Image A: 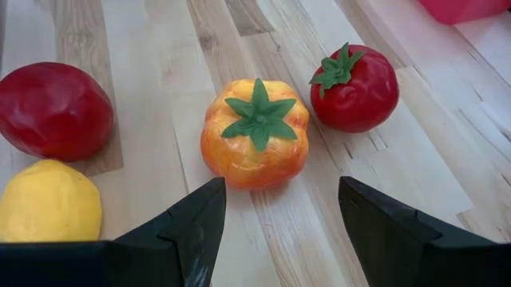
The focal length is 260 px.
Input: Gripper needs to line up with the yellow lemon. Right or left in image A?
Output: Left
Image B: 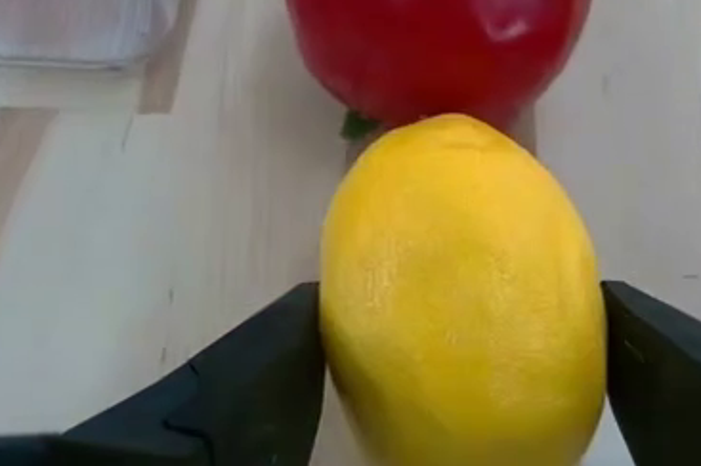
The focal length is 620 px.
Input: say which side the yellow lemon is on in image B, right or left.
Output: Right
